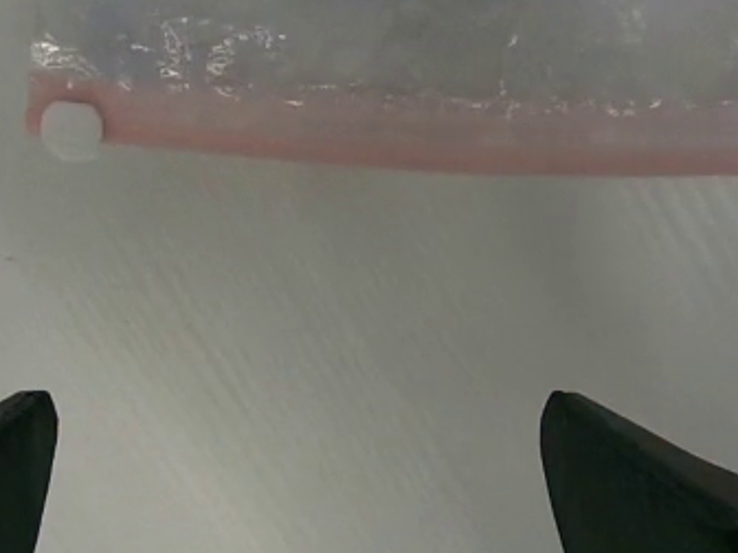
- Is the surface at column 598, row 49 nearer than 100 millimetres to the camera or not?
- no
- How far away from the viewer does the surface at column 376, row 439 sit in millimetres? No need to be exact.
- around 249 millimetres
- Estimate the real-world distance between the surface at column 110, row 18 and the surface at column 598, row 49. I need it in millimetres. No need to be exact.
- around 126 millimetres
- Compute the depth of the surface at column 723, row 240 in camera coordinates. I need it in millimetres. No need to be exact.
- around 232 millimetres
- distance from camera to the surface at column 117, row 450 in millimetres? No need to be exact.
- around 254 millimetres
- How far does the camera sit from the surface at column 609, row 290 in millimetres? No need to be exact.
- around 236 millimetres
